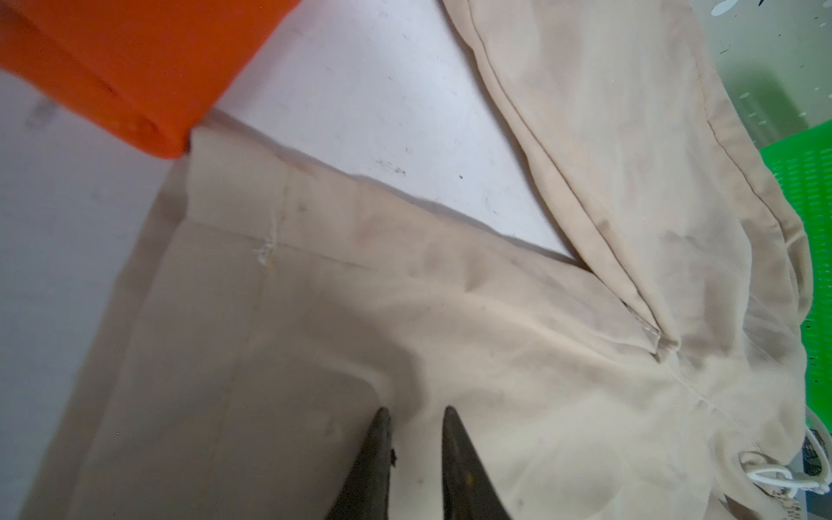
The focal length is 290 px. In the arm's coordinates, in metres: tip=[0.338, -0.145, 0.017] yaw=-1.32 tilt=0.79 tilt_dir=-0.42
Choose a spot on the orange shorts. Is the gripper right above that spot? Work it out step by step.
Orange shorts: at (126, 67)
Where the gripper would land: (402, 416)
Gap right in the image ≈ -0.070 m
Gap up in the image ≈ 0.076 m
Image right, in the arm's axes = (cos(yaw), sin(yaw)) = (cos(-1.32), sin(-1.32)) = (0.248, -0.969)
Image up, in the arm's axes = (-sin(yaw), cos(yaw)) = (0.969, 0.248)
Move = gap right × image right + gap up × image up = -0.070 × (0.248, -0.969) + 0.076 × (0.969, 0.248) = (0.056, 0.087) m
Target = tip + move = (0.338, -0.145) + (0.056, 0.087) = (0.394, -0.058) m
Distance to move = √(0.056² + 0.087²) = 0.103 m
Lined up (within 0.02 m)? 0.103 ≥ 0.02, so no
